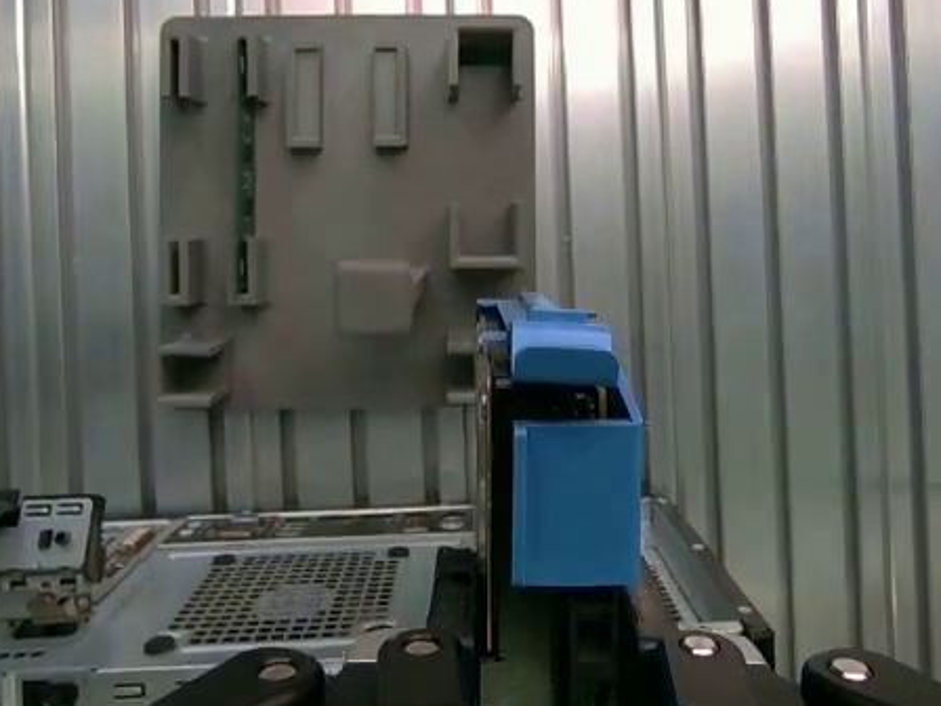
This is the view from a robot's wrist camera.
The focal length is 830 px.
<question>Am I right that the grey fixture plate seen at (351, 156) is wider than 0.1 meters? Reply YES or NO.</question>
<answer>YES</answer>
